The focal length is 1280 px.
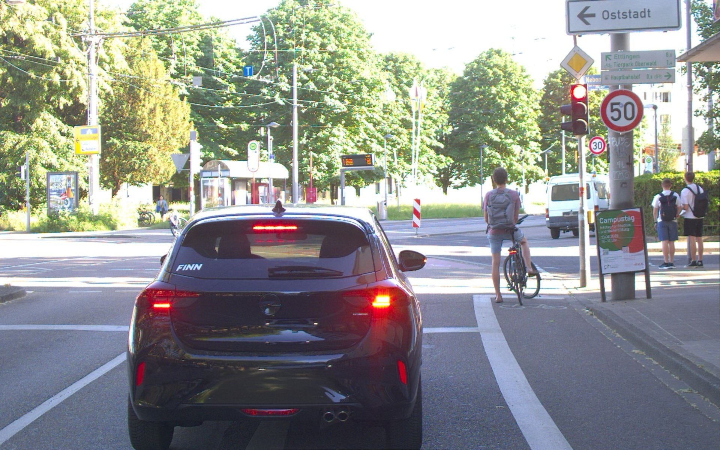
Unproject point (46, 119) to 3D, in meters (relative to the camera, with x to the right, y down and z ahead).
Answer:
(-14.54, -4.70, 60.06)

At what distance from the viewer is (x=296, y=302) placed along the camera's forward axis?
273 inches

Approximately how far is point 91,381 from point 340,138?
219ft

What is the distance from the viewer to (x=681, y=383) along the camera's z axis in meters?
10.4

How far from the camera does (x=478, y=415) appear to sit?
900 centimetres

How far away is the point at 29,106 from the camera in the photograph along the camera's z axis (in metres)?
61.2

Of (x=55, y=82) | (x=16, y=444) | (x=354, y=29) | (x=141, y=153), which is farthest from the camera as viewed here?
(x=354, y=29)

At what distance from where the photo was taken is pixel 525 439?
813 centimetres

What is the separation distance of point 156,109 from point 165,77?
1.79m

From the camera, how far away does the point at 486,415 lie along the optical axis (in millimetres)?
8933

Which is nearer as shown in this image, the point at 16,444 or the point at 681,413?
the point at 16,444

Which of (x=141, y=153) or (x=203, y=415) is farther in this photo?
(x=141, y=153)

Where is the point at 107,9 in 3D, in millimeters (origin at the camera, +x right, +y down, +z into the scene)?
(-11966, -10002, 61504)

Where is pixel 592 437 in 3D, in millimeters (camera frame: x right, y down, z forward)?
(1489, 1369, 8156)

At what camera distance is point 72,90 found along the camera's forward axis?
59.6 metres

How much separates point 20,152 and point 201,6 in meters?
20.3

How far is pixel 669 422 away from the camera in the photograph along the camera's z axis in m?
8.65

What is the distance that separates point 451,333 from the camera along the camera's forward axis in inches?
552

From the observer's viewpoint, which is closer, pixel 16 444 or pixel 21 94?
pixel 16 444

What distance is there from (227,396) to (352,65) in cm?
7031

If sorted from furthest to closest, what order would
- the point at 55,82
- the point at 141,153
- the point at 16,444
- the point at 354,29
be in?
the point at 354,29 > the point at 141,153 > the point at 55,82 > the point at 16,444

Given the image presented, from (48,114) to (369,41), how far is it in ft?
73.9

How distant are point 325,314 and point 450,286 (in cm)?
1424
